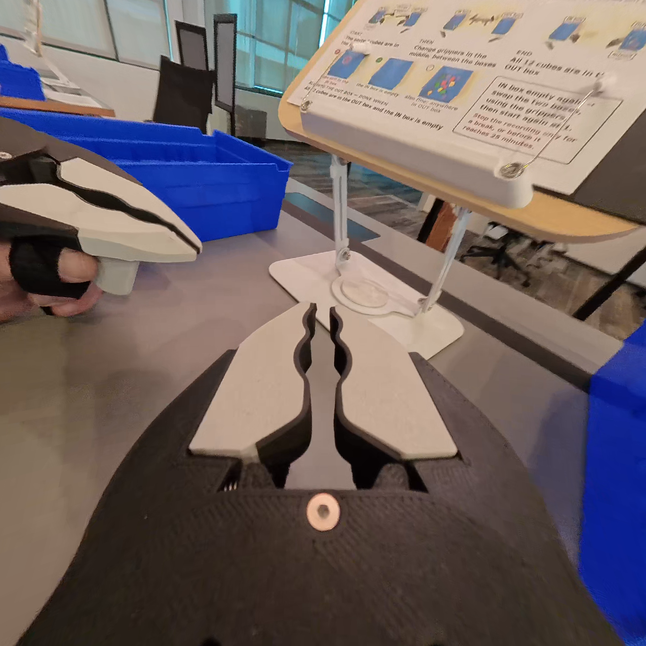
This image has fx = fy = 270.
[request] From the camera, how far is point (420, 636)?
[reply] 38 millimeters
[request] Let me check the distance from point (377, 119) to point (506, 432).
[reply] 296 millimeters
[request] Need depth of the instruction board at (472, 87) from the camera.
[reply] 212 millimeters
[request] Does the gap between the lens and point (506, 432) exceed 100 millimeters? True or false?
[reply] true
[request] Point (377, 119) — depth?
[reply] 239 millimeters
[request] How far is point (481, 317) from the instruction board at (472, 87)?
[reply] 261 millimeters
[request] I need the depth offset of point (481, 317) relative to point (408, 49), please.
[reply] 128 millimeters
